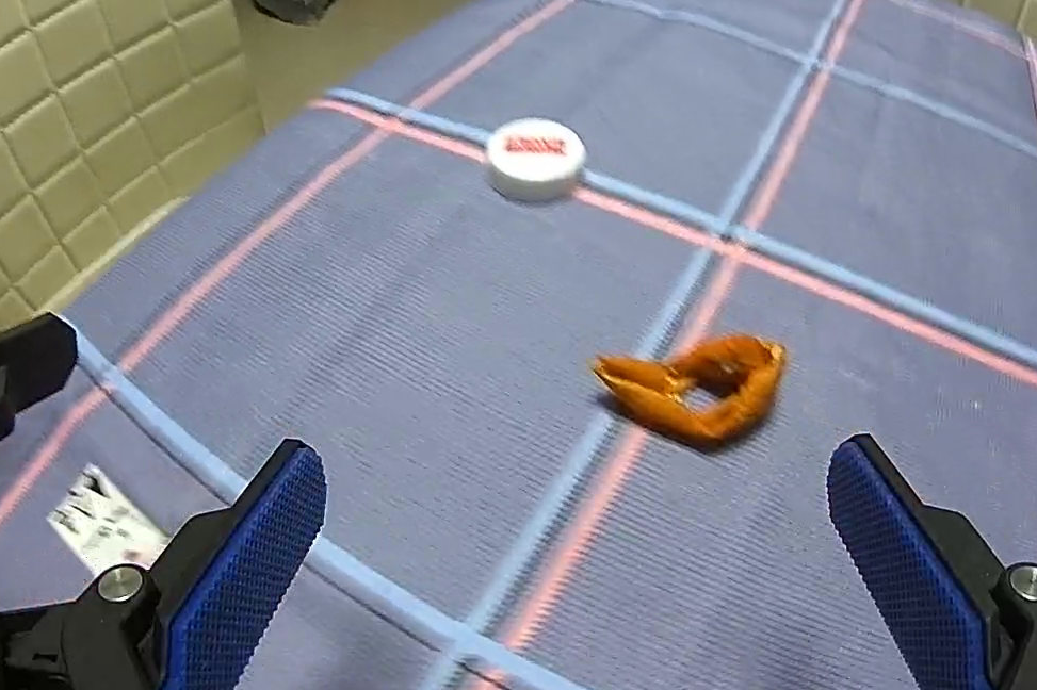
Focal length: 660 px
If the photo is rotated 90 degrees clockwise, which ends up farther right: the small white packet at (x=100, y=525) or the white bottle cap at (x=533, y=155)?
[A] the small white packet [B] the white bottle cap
B
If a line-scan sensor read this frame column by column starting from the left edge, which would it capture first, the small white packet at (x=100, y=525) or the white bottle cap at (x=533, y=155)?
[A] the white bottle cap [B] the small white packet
B
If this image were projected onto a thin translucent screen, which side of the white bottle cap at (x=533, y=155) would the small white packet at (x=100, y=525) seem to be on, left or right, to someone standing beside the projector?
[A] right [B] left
B
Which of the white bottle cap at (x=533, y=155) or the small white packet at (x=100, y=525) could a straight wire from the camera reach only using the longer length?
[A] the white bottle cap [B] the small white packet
A
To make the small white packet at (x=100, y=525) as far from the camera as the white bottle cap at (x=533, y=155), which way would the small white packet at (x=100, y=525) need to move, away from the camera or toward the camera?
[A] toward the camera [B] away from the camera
B
